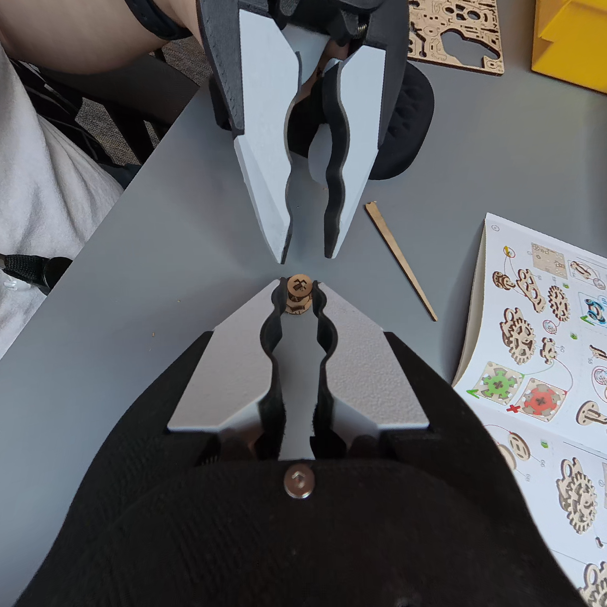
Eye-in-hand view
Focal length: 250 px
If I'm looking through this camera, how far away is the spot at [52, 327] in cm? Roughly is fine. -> 16
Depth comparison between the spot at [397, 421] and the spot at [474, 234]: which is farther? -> spot at [474, 234]
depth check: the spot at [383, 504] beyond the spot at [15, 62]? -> No
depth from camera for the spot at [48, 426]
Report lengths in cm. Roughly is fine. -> 15
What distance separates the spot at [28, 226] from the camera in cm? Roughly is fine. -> 17
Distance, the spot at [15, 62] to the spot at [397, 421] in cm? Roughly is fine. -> 69
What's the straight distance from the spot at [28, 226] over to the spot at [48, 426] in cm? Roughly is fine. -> 13
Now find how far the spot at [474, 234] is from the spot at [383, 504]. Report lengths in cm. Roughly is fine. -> 22
